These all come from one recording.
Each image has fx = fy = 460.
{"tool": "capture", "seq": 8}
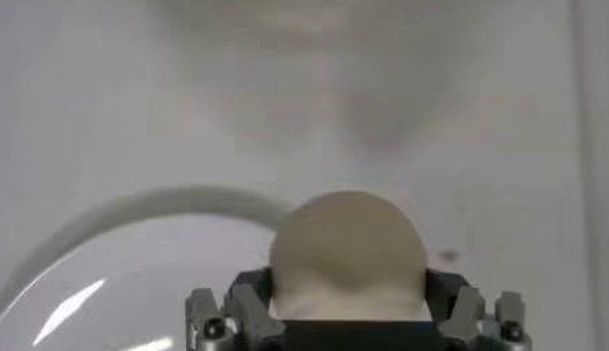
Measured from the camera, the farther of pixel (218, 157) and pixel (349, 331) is pixel (218, 157).
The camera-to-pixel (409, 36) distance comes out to 0.43 m.
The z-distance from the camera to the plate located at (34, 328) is 0.34 m.
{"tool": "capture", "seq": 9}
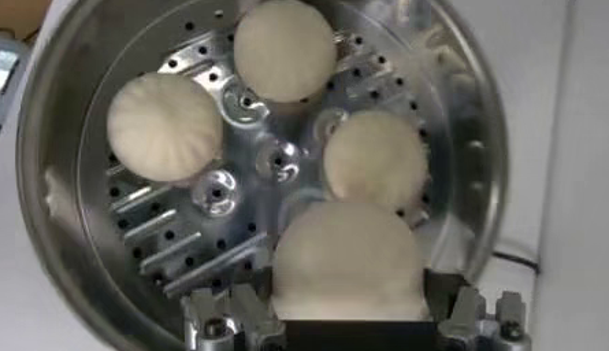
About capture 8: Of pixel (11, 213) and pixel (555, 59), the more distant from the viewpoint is pixel (555, 59).
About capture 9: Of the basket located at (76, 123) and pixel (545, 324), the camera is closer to the basket located at (76, 123).
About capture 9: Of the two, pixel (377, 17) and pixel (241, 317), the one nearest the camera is pixel (241, 317).
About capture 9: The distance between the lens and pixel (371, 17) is 0.36 m.
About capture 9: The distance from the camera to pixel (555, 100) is 0.55 m.
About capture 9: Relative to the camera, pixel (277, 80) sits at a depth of 0.33 m.
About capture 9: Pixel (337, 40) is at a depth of 0.37 m.
